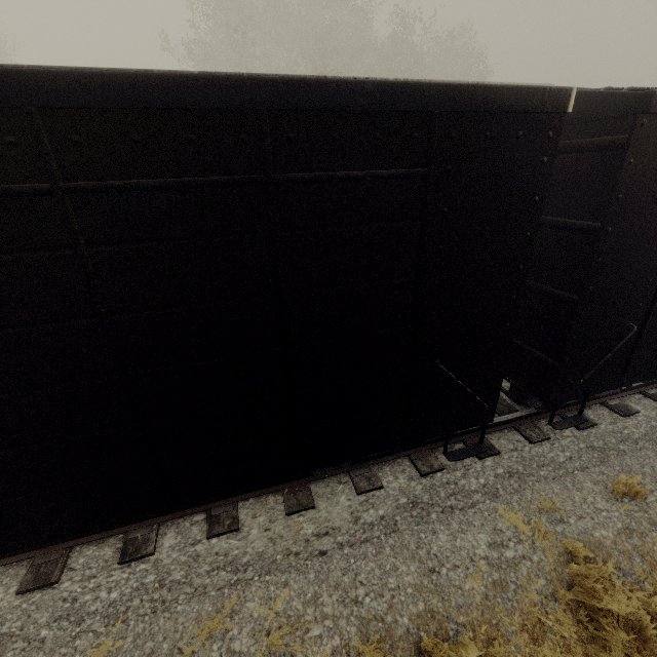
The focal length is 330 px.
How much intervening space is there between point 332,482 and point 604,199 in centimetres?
495

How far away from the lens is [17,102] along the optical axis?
185cm

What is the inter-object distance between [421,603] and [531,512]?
2.06 metres

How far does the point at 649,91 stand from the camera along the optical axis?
3021mm

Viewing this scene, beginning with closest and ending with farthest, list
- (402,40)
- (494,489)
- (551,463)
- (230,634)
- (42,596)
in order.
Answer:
(230,634), (42,596), (494,489), (551,463), (402,40)

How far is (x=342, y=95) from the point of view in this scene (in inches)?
90.4

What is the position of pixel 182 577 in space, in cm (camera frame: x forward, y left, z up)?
(391, 174, -296)

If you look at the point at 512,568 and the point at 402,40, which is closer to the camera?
the point at 512,568

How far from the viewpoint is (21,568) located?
4.02m

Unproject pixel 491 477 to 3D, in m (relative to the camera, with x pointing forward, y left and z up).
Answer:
(4.99, -2.47, -2.27)

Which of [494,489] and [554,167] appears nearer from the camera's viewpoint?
[554,167]

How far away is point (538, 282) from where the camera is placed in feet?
14.8

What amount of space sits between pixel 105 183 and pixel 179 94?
28.7 inches

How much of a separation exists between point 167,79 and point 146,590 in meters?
5.02

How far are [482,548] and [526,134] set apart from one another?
469cm

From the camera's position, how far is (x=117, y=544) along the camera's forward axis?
4234 millimetres

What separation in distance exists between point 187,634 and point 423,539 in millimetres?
2910

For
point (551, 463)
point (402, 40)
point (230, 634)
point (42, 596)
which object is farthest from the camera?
point (402, 40)

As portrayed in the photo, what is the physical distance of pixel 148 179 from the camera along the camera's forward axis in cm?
221

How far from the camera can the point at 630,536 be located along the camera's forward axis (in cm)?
434

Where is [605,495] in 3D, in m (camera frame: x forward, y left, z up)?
(4.79, -4.03, -2.43)

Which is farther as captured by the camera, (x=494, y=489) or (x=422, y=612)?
(x=494, y=489)

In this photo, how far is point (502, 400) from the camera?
21.2 feet
